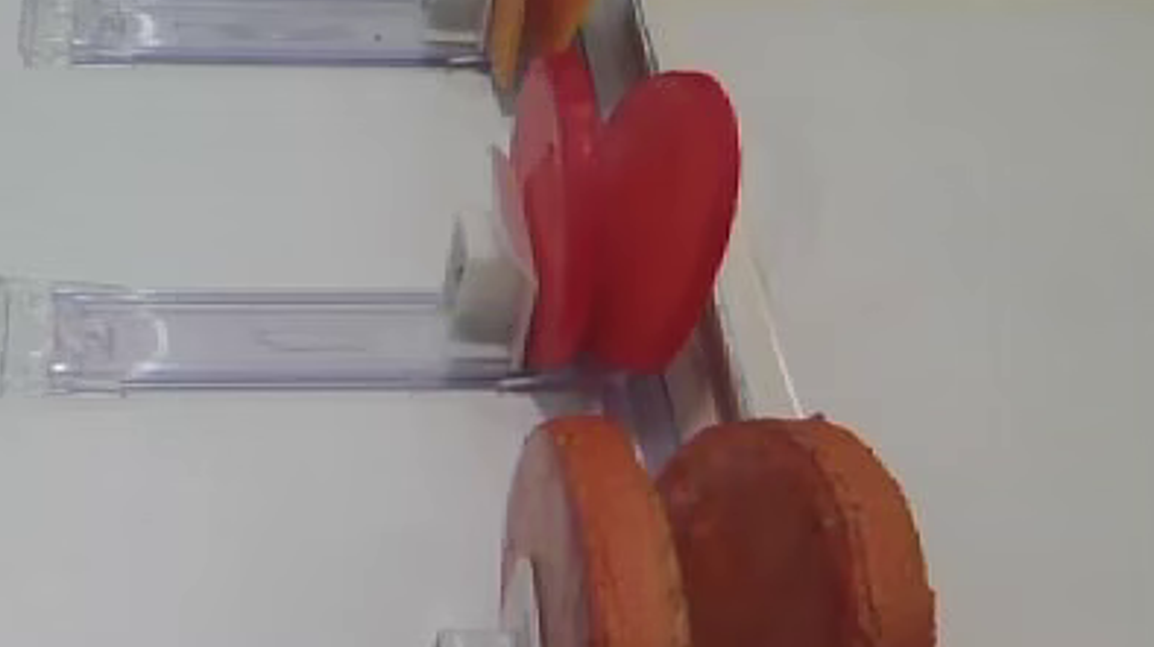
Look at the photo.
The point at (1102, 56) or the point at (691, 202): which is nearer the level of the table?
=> the point at (1102, 56)
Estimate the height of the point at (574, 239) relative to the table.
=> roughly 2.6 in
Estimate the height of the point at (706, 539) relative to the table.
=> roughly 2.3 in
